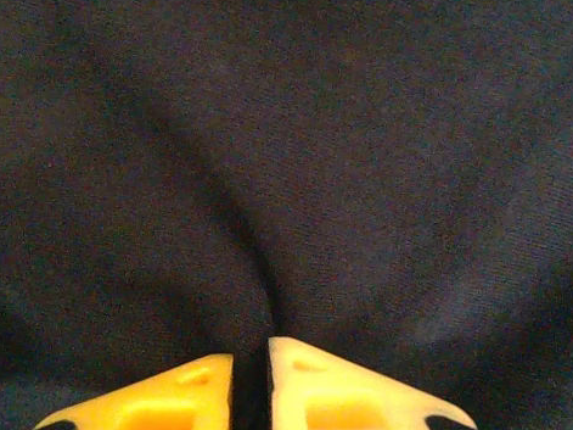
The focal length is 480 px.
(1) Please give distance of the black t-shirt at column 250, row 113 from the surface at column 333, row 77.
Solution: 1.8 cm
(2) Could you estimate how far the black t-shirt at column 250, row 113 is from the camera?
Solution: 8.9 cm
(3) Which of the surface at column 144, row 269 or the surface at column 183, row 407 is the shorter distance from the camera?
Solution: The surface at column 183, row 407
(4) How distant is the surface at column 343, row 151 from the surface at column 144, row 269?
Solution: 4.6 cm
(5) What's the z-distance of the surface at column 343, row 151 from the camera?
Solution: 9.4 cm
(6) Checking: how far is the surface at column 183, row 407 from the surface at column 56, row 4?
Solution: 7.2 cm
